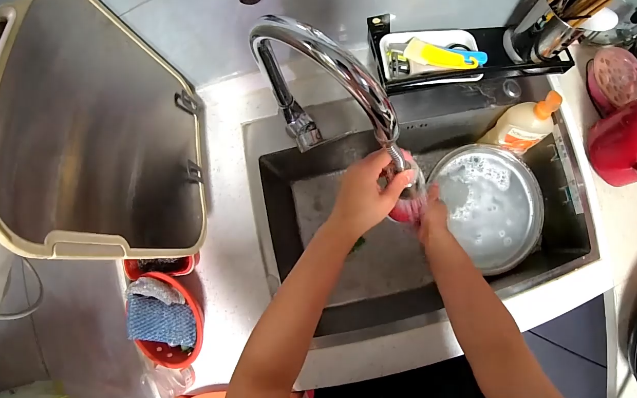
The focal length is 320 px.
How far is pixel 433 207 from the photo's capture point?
0.491m

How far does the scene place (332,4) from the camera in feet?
1.398

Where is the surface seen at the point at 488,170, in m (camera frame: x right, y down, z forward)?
(0.388, -0.065, 0.651)

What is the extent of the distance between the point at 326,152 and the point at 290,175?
4.34 inches

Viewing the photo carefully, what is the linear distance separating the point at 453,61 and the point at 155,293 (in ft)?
2.152

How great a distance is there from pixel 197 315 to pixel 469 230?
58.2 centimetres

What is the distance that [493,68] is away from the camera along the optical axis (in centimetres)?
54.0

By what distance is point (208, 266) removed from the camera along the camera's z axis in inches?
22.56

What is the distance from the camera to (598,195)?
47.8 centimetres

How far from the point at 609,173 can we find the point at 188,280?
88.7 centimetres

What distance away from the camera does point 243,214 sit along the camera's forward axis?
58.2 centimetres

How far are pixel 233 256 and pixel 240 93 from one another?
12.67 inches

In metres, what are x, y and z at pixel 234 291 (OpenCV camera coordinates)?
(-0.162, 0.172, 0.565)

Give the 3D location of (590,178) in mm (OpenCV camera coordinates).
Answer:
(573, -40, 487)

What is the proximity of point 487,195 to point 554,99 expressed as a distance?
0.904ft

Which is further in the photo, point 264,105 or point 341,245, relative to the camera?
point 264,105

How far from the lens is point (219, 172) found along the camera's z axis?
599 millimetres

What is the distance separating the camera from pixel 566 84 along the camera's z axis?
1.720 feet

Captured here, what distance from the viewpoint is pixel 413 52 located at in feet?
1.592

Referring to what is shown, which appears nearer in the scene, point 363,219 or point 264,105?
point 363,219

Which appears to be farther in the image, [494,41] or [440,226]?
[494,41]
